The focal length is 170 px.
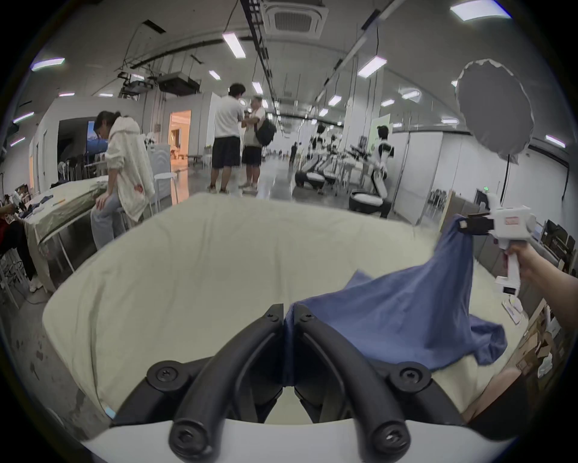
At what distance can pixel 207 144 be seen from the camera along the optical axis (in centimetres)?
577.6

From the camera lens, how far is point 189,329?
0.25 meters

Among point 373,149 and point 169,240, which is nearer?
point 169,240

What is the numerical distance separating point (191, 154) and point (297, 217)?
23.930 ft

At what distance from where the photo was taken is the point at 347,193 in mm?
4211

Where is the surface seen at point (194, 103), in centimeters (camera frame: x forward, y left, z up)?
(494.2, 382.1, 520.2)

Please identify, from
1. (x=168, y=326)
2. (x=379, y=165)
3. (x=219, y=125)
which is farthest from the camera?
(x=379, y=165)

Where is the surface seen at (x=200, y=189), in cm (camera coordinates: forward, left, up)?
(294.2, 171.5, 82.8)

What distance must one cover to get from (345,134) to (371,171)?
3959mm

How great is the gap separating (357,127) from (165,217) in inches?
259.01

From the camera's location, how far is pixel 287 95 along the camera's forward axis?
684.8cm

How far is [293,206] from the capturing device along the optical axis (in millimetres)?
1021

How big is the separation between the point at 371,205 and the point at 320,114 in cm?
706.4

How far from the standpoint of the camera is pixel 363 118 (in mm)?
4947

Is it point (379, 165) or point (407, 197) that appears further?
point (407, 197)

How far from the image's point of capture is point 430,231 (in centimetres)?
106.3

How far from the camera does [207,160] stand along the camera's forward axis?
5.69 meters

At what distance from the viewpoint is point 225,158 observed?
2.23 m

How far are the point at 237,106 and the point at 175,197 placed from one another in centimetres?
168.3

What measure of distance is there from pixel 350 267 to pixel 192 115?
25.954 ft

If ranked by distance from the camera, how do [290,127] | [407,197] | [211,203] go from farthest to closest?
1. [290,127]
2. [407,197]
3. [211,203]

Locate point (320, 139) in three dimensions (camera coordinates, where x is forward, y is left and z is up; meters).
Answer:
(3.514, -0.723, 2.118)

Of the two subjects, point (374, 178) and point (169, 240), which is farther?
point (374, 178)
